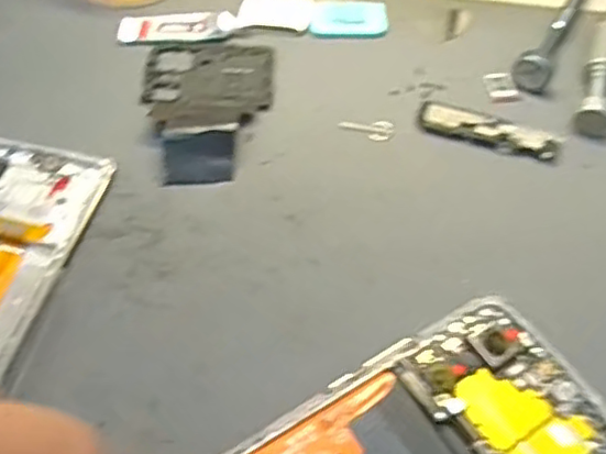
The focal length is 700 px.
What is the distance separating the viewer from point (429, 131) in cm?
32.3

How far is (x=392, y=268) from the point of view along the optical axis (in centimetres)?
27.6

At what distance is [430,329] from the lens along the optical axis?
25.5 centimetres

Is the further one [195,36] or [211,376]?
[195,36]

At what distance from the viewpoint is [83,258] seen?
0.917ft

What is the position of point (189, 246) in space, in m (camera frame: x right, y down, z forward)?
(-0.046, 0.008, 0.283)

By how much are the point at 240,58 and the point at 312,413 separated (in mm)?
189

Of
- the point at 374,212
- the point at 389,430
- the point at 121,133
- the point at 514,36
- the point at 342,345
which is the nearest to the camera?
the point at 389,430

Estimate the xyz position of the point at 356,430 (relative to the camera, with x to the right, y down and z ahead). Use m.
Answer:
(0.018, 0.067, 0.230)

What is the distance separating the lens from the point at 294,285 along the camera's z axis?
273 millimetres

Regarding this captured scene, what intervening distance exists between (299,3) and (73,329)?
21.8 centimetres

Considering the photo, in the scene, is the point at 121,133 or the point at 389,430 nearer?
the point at 389,430

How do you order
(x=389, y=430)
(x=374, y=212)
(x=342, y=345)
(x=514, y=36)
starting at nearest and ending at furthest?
1. (x=389, y=430)
2. (x=342, y=345)
3. (x=374, y=212)
4. (x=514, y=36)

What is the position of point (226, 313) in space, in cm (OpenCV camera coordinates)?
(-2.9, 3.3, 26.4)

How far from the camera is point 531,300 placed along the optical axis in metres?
0.26

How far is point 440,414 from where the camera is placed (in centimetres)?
23.3

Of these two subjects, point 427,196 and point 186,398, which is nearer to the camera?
point 186,398

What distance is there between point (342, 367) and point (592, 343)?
0.09 m

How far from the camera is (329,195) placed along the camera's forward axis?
0.30m

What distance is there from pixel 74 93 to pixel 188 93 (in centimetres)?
6.0

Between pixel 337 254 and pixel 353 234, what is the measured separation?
0.01 m

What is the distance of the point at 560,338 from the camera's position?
0.25 meters

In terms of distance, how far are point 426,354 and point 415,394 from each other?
0.052 feet
